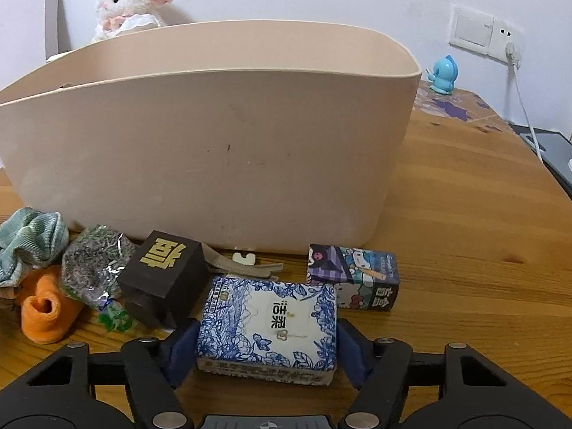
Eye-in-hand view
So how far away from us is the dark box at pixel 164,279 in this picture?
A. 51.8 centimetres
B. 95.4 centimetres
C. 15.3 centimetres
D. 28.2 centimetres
C.
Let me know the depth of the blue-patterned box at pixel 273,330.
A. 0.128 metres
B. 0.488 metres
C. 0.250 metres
A.
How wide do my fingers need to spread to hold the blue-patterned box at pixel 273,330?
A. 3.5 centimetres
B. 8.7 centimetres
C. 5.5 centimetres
C.
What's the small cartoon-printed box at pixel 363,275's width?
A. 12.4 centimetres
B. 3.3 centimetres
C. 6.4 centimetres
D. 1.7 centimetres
B.
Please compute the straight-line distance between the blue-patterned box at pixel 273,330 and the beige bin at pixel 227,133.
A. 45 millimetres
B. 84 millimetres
B.
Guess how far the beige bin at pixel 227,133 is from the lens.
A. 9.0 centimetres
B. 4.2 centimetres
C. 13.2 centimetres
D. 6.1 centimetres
C.
